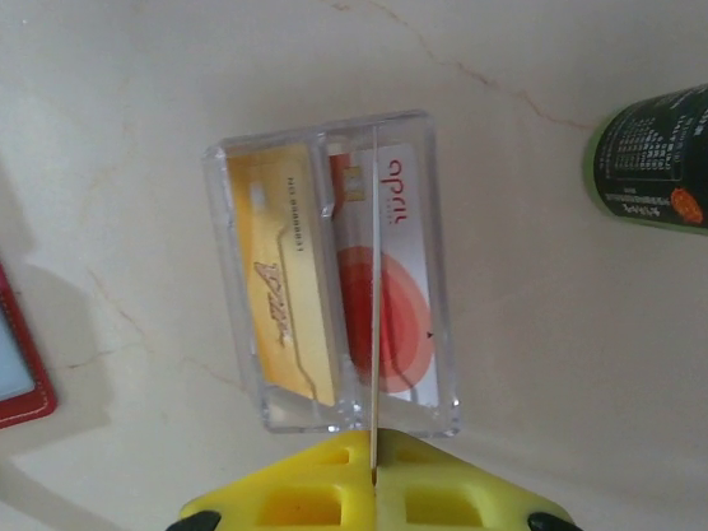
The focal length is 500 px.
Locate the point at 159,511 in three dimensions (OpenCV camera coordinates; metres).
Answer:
(-0.091, 0.116, 0.233)

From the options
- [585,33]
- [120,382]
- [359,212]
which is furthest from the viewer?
[120,382]

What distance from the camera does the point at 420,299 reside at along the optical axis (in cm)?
15.5

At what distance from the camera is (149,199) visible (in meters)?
0.207

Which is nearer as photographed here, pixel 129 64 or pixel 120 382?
pixel 129 64

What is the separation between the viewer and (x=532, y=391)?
22.3cm

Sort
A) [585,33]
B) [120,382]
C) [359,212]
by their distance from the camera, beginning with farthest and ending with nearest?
[120,382]
[585,33]
[359,212]

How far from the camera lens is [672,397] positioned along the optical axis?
0.224 meters

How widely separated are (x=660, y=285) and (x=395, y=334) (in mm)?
131

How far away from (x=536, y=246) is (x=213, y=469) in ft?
0.579

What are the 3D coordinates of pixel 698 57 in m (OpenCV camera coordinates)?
(0.138, -0.083, 0.197)

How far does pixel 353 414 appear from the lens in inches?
6.84

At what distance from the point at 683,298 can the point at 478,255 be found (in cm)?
9.5

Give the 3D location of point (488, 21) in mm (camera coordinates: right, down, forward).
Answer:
(52, -95, 195)

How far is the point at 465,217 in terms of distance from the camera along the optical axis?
209mm

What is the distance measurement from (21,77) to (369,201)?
0.150m

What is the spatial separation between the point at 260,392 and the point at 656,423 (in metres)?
0.184

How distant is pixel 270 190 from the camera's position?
0.172 metres

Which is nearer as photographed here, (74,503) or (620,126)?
(620,126)

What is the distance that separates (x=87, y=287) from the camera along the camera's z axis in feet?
0.701

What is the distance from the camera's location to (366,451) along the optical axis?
0.264 ft

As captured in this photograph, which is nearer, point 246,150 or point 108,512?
point 246,150

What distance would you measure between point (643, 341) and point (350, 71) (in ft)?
0.567
